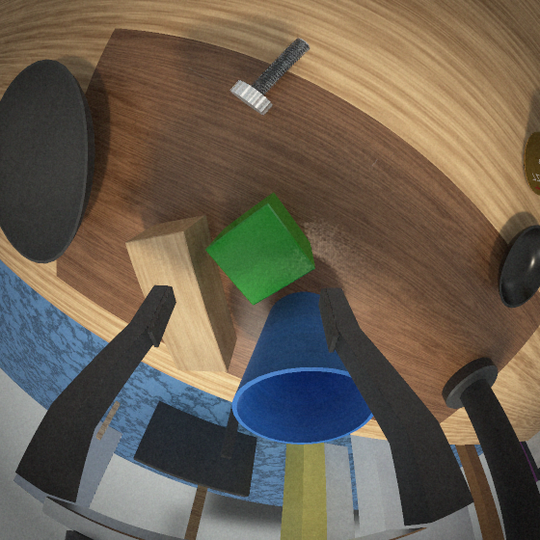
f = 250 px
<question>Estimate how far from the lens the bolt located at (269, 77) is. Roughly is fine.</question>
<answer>Roughly 12 centimetres.</answer>
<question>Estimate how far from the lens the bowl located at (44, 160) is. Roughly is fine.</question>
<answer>Roughly 17 centimetres.</answer>
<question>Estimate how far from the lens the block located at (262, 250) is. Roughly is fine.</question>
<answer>Roughly 15 centimetres.</answer>
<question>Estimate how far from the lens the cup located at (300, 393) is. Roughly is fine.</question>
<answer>Roughly 19 centimetres.</answer>
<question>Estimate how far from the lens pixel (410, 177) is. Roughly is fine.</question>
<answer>Roughly 16 centimetres.</answer>
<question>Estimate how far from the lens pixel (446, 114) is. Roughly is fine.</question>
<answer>Roughly 13 centimetres.</answer>
